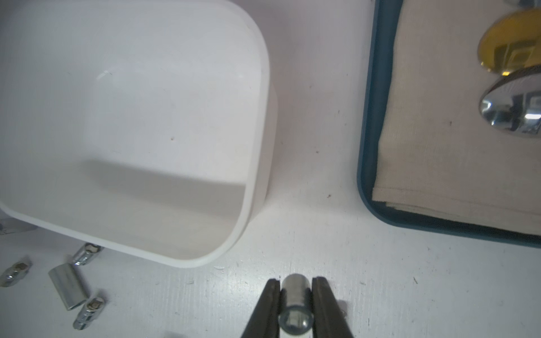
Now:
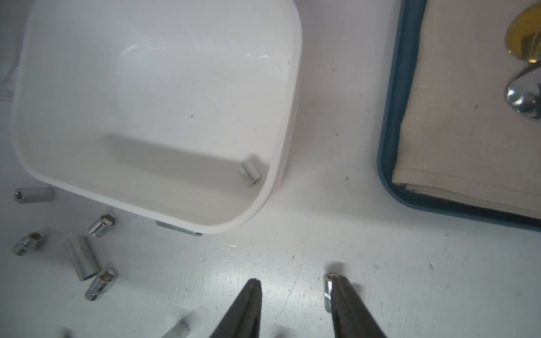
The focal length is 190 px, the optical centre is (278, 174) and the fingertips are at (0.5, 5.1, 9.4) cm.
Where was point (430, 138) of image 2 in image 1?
[408, 155]
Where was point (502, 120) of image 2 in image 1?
[477, 134]
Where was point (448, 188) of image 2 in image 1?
[426, 206]
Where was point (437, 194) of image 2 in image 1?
[417, 211]
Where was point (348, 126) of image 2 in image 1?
[327, 143]
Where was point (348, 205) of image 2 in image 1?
[331, 223]
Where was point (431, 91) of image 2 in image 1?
[406, 108]
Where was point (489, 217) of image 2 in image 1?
[469, 232]
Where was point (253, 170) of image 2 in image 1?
[234, 191]
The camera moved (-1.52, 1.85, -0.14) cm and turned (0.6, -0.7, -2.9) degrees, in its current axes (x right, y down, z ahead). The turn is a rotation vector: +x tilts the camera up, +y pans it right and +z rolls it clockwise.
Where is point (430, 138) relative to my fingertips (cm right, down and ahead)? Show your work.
In image 1: (408, 155)
Lens distortion: small
Without the rotation = (408, 155) rotated by (-0.6, 0.7, 2.9) degrees = (412, 164)
Parallax in y = 164 - 138 = 26 px
Pixels from centre = 164 - 174 = -10 px
Depth = (focal length · move down - pixels from centre · move ahead) / parallax = (190 · 1.85 - (-10) · (-0.14)) / 26 = (351.5 - 1.4) / 26 = 350.1 / 26 = 13.5 cm
Right of the camera ≈ 10.9 cm
Down from the camera ≈ -2.4 cm
From the fingertips = (right, down, depth) - fingertips = (10.9, -2.4, 13.5) - (0.5, 5.1, 9.4) = (10.4, -7.5, 4.1) cm
Between the fingers? no
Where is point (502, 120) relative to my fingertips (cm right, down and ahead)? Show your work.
In image 1: (477, 134)
Lens distortion: small
Without the rotation = (477, 134) rotated by (-0.6, 0.7, 2.9) degrees = (483, 146)
Parallax in y = 146 - 120 = 26 px
Pixels from centre = 146 - 174 = -28 px
Depth = (focal length · move down - pixels from centre · move ahead) / parallax = (190 · 1.85 - (-28) · (-0.14)) / 26 = (351.5 - 3.92) / 26 = 347.58 / 26 = 13.4 cm
Right of the camera ≈ 15.9 cm
Down from the camera ≈ -3.6 cm
From the fingertips = (right, down, depth) - fingertips = (15.9, -3.6, 13.4) - (0.5, 5.1, 9.4) = (15.4, -8.7, 4.0) cm
Between the fingers? no
